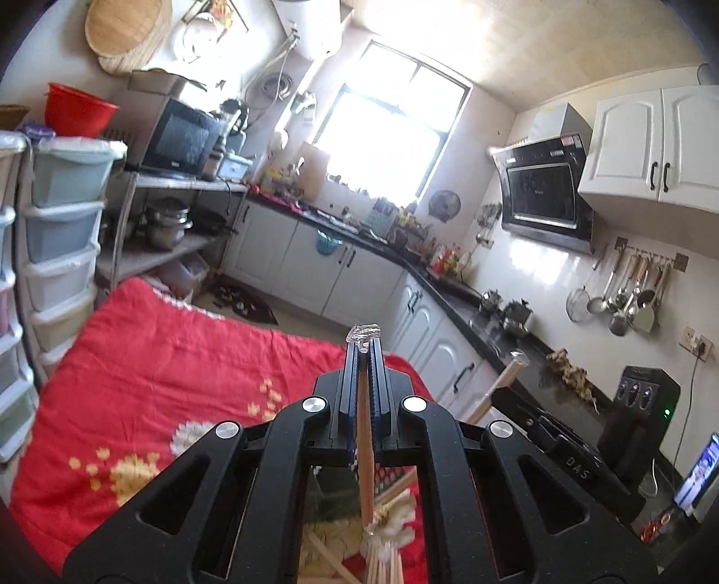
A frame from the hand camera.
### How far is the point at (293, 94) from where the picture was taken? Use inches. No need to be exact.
The depth is 69 in.

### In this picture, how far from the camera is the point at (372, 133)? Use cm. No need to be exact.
Somewhere near 228 cm.

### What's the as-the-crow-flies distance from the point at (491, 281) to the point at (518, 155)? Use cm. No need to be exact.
That's roughly 90 cm.

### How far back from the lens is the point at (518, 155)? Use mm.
Estimated at 1372 mm.

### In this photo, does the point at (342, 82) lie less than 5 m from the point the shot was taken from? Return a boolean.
True

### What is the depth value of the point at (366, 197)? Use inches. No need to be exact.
It's 93 in away.

